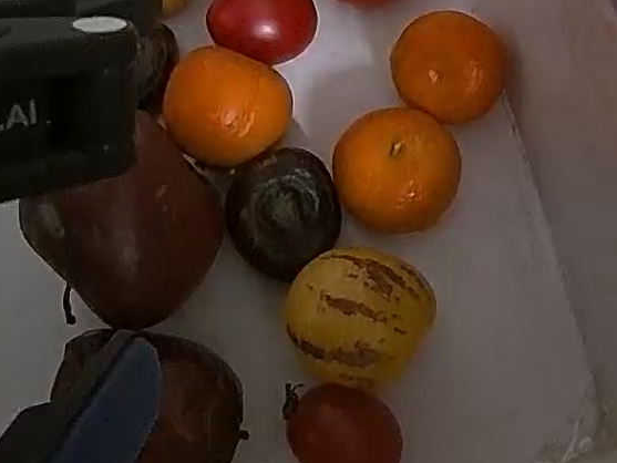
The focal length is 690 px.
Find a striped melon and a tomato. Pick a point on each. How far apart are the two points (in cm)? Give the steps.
Striped melon: at (359, 316), depth: about 20.5 cm
Tomato: at (342, 434), depth: about 20.4 cm
Difference across the image: about 4.0 cm
Depth difference = 20.5 - 20.4 = 0.1 cm
Distance = sqrt(difference across the image^2 + depth difference^2) = sqrt(4.0^2 + 0.1^2) = 4.0 cm
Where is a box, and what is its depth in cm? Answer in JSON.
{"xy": [577, 106], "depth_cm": 19.4}
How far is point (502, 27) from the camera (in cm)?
24.1
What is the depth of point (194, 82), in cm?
23.1
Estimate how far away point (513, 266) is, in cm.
24.0
